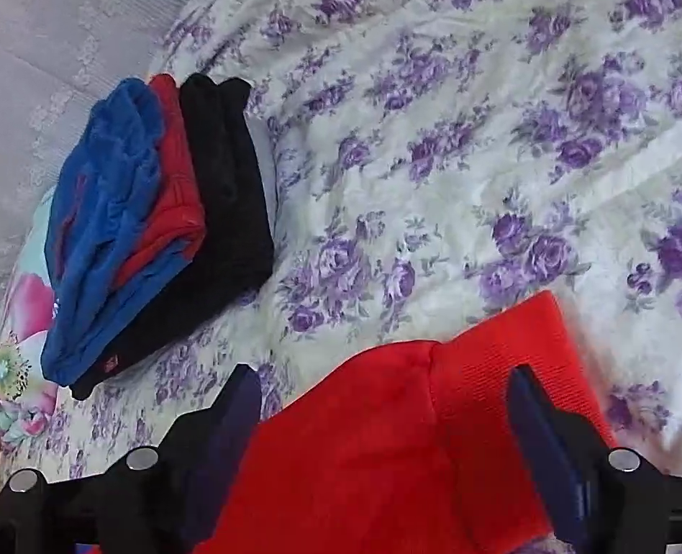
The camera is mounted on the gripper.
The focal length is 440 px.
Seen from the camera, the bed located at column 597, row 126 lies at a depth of 6.5 in.
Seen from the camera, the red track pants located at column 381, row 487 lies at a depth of 5.5 in.
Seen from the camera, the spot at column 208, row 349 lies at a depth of 11.5 in.
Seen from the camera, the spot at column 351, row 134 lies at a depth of 11.9 in.
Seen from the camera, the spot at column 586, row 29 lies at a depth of 7.6 in.
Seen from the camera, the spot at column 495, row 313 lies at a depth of 6.4 in.
